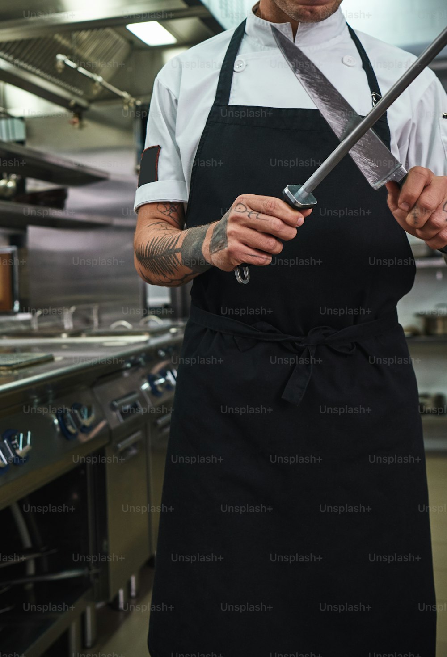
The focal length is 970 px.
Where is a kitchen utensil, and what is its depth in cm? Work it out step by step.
Pixel: (340, 120)
Edges: (273, 27), (386, 181)
Span in pixels = sqrt((386 - 273)^2 + (181 - 27)^2) = 191 px
Physical span ≈ 27.5 cm
Depth = focal length * physical span / span in pixels = 970 * 27.5 / 191 = 139.7 cm
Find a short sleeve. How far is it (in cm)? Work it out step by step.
Pixel: (162, 152)
Edges: (160, 200), (162, 82)
Span in pixels = sqrt((162 - 160)^2 + (200 - 82)^2) = 118 px
Physical span ≈ 19.1 cm
Depth = focal length * physical span / span in pixels = 970 * 19.1 / 118 = 157.0 cm
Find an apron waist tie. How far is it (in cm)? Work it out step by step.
Pixel: (294, 342)
Edges: (189, 318), (396, 326)
Span in pixels = sqrt((396 - 189)^2 + (326 - 318)^2) = 207 px
Physical span ≈ 31.9 cm
Depth = focal length * physical span / span in pixels = 970 * 31.9 / 207 = 149.5 cm
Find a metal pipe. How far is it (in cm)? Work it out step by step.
Pixel: (95, 79)
Edges: (56, 56), (139, 103)
Span in pixels = sqrt((139 - 56)^2 + (103 - 56)^2) = 95 px
Physical span ≈ 35.9 cm
Depth = focal length * physical span / span in pixels = 970 * 35.9 / 95 = 366.6 cm
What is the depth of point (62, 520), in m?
2.393
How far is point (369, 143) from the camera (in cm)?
134.0
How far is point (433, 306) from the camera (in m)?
4.889
